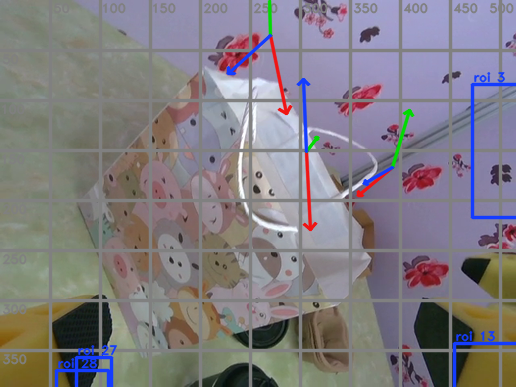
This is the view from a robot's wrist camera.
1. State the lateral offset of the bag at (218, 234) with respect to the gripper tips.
Left by 3.8 centimeters
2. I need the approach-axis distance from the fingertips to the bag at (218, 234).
About 14.9 centimeters
